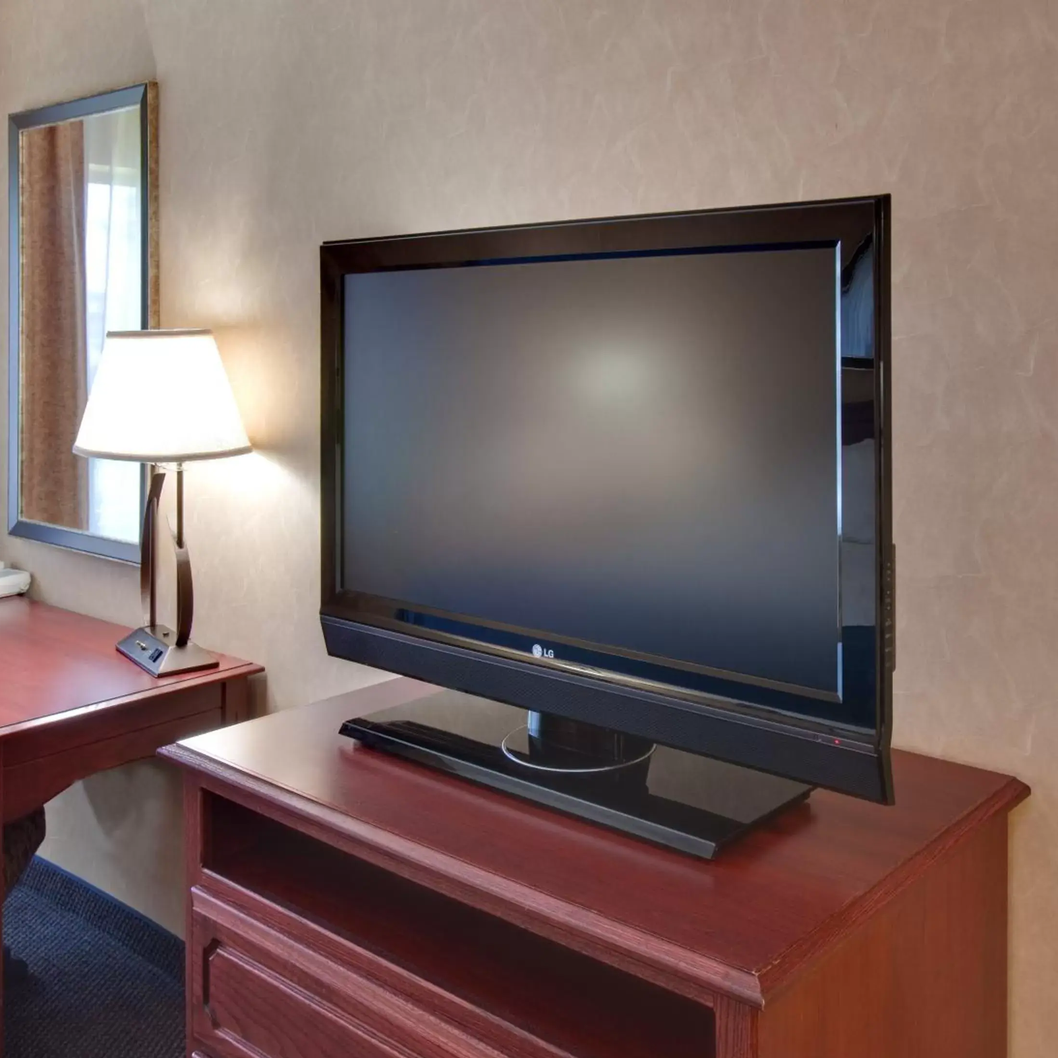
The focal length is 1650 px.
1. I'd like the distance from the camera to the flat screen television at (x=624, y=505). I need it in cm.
approximately 201.8 centimetres
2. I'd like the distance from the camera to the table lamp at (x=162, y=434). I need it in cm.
approximately 265.4 centimetres
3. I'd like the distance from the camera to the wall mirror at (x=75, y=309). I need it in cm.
approximately 319.8 centimetres
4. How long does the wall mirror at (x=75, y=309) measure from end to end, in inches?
approximately 34.3 inches
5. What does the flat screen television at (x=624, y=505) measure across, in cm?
approximately 78.5 centimetres
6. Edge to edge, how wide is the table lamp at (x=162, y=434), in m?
approximately 0.278 metres
